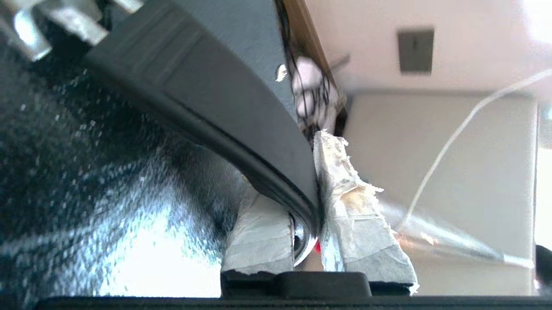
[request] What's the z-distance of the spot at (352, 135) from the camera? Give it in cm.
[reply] 95
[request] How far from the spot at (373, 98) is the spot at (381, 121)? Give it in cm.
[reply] 10
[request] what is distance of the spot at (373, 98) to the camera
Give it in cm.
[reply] 96
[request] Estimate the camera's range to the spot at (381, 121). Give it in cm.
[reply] 92
